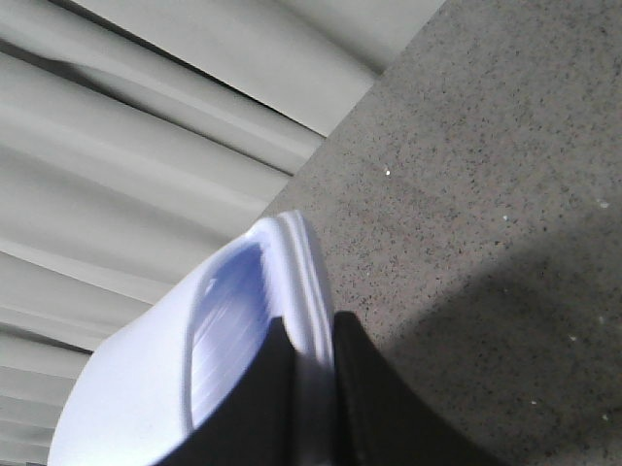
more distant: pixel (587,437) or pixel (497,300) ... Pixel (497,300)
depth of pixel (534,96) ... 31 cm
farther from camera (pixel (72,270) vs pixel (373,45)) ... Pixel (72,270)
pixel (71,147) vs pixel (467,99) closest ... Pixel (467,99)
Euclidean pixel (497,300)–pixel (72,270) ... 64 cm
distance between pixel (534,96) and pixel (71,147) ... 52 cm
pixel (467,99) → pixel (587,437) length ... 25 cm
